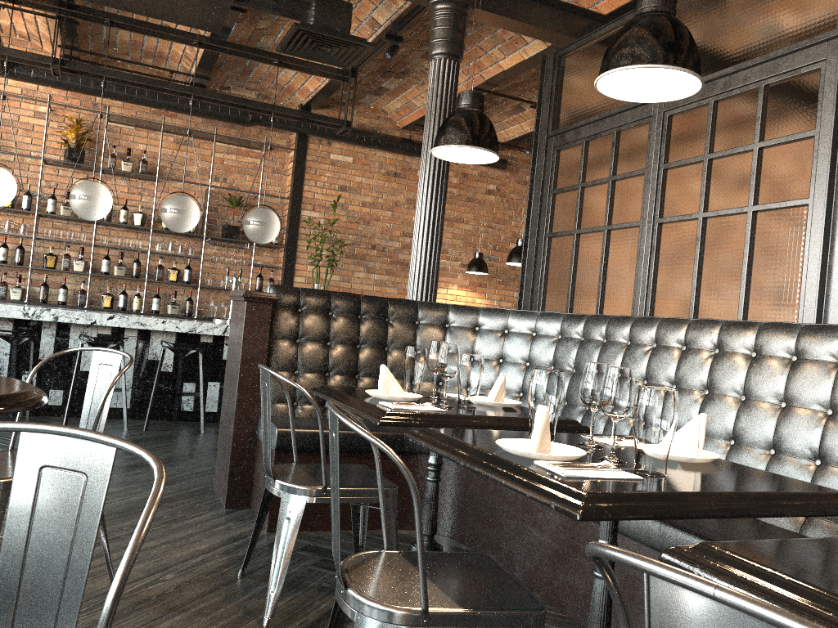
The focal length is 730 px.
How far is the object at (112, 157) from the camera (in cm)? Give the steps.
Edge pixels: (113, 145), (110, 169)
Physical size ≈ 25.7 cm
Size in pixels = sqrt((113 - 110)^2 + (169 - 145)^2) = 24 px
Distance = focal length * physical size / size in pixels = 730 * 25.7 / 24 = 781.7 cm
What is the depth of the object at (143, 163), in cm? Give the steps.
Edge pixels: (144, 150), (142, 174)
Physical size ≈ 26.4 cm
Size in pixels = sqrt((144 - 142)^2 + (174 - 150)^2) = 24 px
Distance = focal length * physical size / size in pixels = 730 * 26.4 / 24 = 803.0 cm
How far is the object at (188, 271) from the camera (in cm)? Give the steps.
Edge pixels: (188, 259), (187, 284)
Physical size ≈ 28.0 cm
Size in pixels = sqrt((188 - 187)^2 + (284 - 259)^2) = 25 px
Distance = focal length * physical size / size in pixels = 730 * 28.0 / 25 = 817.6 cm
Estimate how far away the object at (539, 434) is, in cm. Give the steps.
Edge pixels: (537, 405), (581, 457)
Physical size ≈ 17.5 cm
Size in pixels = sqrt((581 - 537)^2 + (457 - 405)^2) = 68 px
Distance = focal length * physical size / size in pixels = 730 * 17.5 / 68 = 187.9 cm
